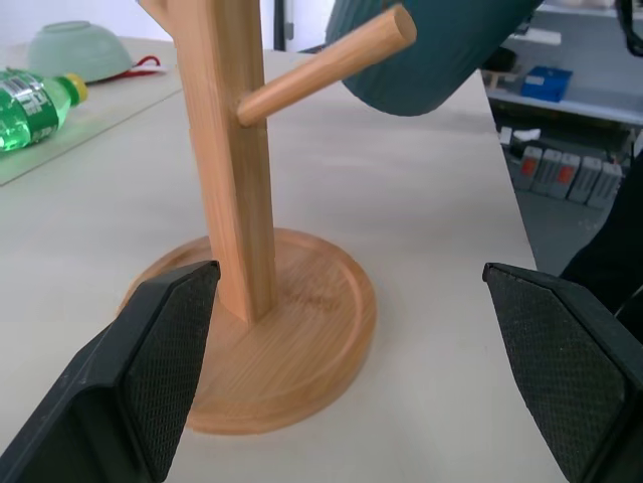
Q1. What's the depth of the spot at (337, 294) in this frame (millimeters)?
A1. It's about 212 mm away.

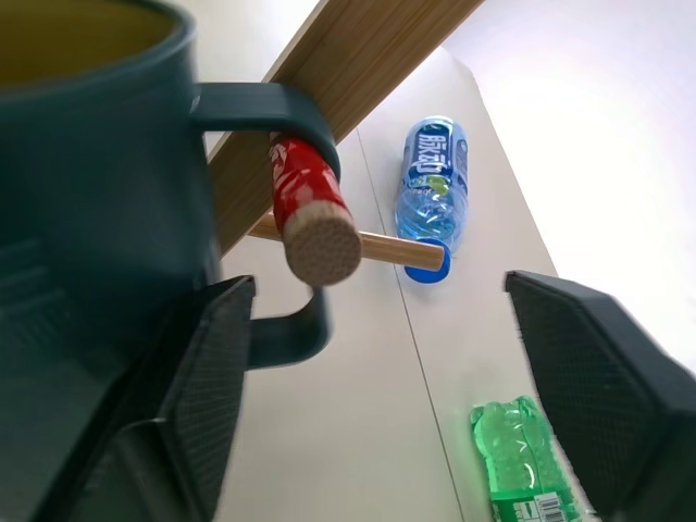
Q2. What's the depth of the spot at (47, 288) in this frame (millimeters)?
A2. It's about 63 mm away.

